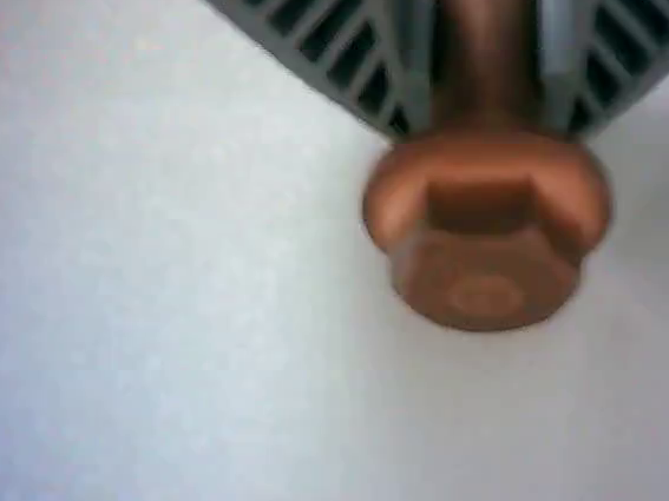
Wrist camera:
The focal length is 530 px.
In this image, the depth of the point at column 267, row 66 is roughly 11.3 centimeters.
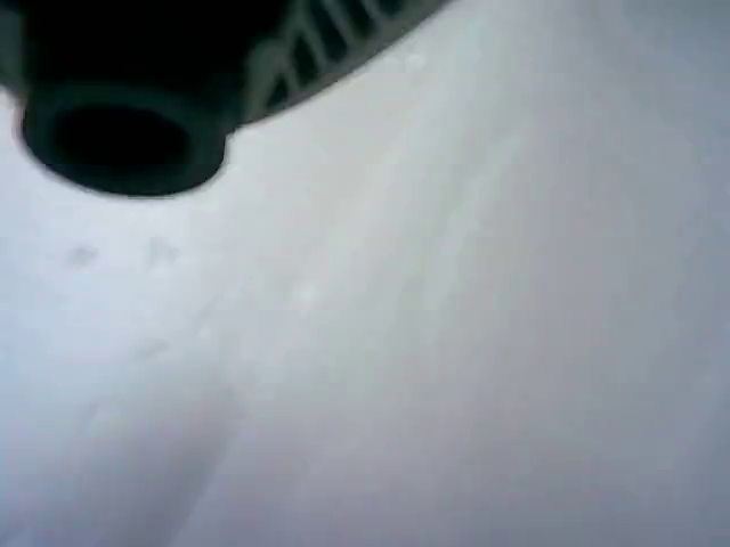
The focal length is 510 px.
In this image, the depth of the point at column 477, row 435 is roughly 22.0 centimeters.
